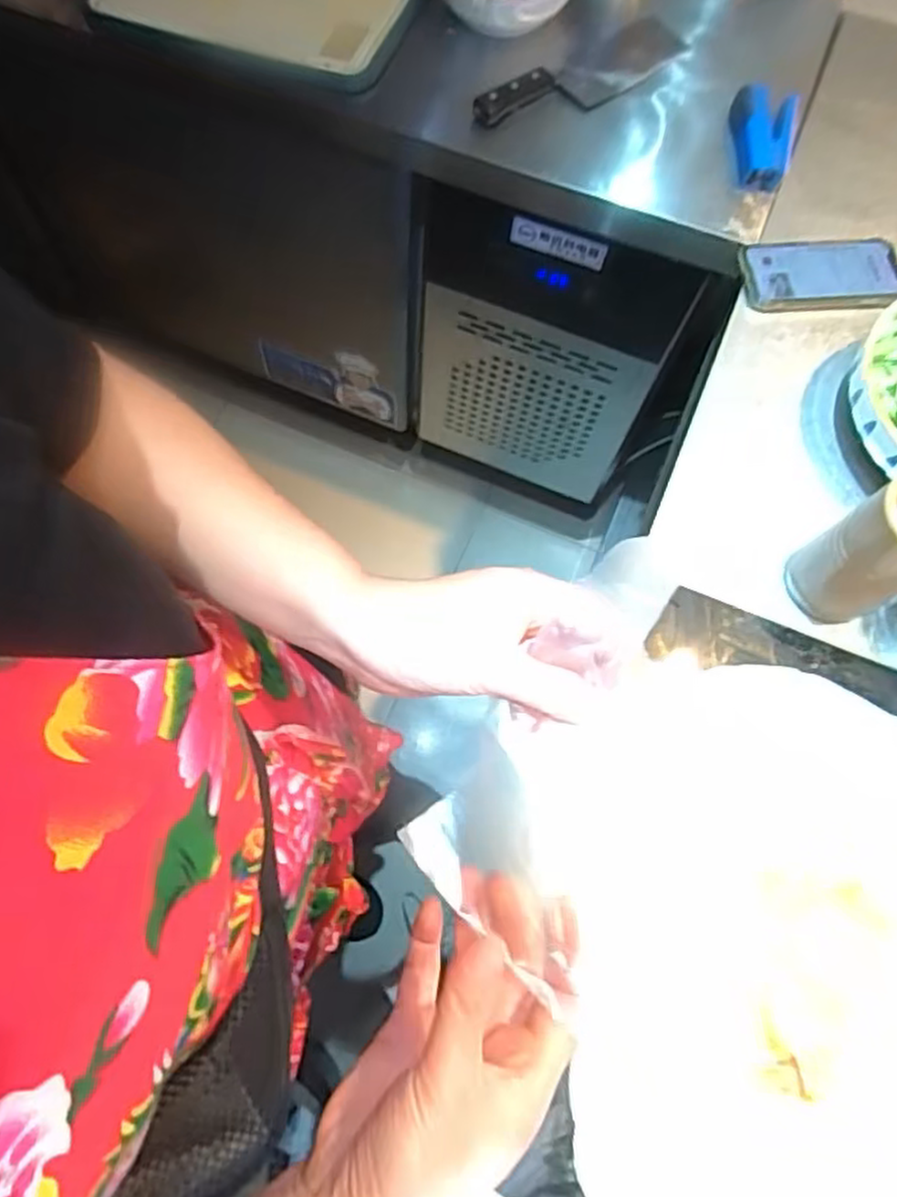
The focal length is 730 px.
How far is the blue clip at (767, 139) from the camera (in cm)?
75.9
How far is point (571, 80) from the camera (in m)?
0.800
